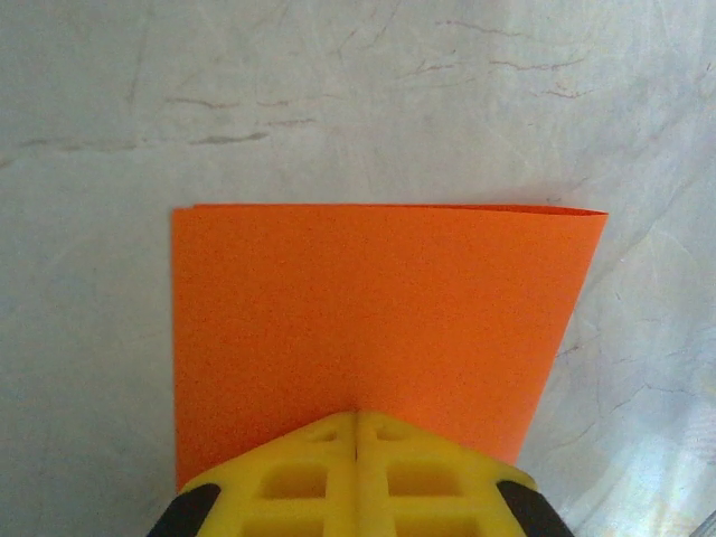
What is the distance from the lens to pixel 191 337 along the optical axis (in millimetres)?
65

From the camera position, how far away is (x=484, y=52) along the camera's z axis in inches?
3.05

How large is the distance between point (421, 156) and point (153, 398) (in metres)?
0.06

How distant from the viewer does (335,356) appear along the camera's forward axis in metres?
0.08

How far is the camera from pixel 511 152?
0.298ft

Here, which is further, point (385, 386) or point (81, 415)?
point (385, 386)

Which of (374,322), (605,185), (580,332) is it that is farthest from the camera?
(580,332)

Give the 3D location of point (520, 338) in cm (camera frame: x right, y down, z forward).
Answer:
(4.3, 1.8, 11.3)

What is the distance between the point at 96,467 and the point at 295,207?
49 mm

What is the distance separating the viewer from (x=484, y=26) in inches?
2.97

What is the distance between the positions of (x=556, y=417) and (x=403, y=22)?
13.9 centimetres

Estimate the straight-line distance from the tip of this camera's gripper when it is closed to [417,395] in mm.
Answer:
17

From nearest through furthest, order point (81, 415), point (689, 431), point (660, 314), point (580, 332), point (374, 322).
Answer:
point (81, 415), point (374, 322), point (580, 332), point (660, 314), point (689, 431)

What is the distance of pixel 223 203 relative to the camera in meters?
0.06

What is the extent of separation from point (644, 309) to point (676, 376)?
0.271 ft

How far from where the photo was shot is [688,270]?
172mm

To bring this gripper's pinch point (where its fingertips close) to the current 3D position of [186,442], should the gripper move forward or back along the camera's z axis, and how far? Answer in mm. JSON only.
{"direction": "back", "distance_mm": 21}

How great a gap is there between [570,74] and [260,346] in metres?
0.08

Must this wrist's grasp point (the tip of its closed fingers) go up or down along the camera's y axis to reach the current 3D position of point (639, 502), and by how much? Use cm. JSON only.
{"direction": "down", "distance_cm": 10.9}

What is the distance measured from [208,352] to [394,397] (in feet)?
0.15

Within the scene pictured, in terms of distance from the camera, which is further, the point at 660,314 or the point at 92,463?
the point at 660,314

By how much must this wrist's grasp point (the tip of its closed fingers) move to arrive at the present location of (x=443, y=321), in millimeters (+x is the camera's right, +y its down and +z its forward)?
(19, -24, 1)

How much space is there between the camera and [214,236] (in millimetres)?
62

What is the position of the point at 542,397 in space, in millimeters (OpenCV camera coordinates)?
(61, 41, 140)

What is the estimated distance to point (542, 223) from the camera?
0.324 ft

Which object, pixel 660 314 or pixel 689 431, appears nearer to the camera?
pixel 660 314

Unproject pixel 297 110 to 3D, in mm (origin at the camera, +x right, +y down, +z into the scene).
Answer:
(-8, -23, 63)
